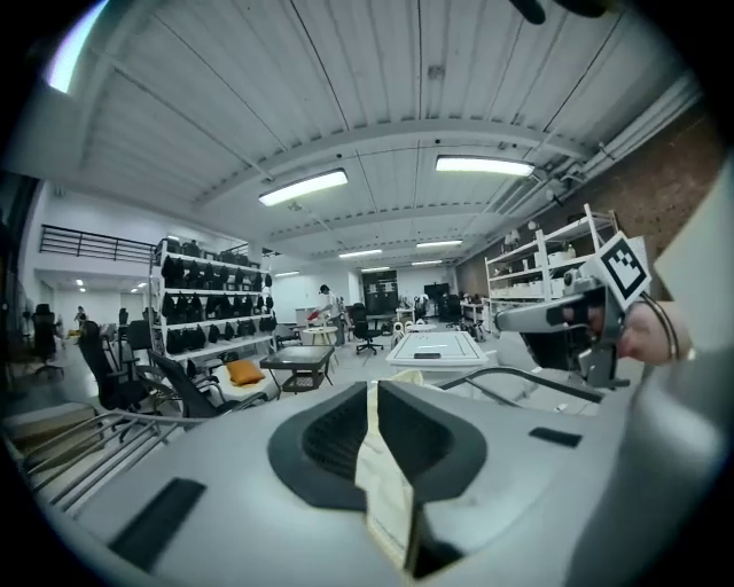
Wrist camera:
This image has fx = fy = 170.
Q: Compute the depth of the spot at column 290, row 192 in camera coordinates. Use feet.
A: About 6.0 ft.
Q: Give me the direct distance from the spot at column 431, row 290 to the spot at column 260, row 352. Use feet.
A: About 15.8 ft.
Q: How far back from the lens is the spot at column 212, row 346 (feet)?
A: About 6.2 ft.
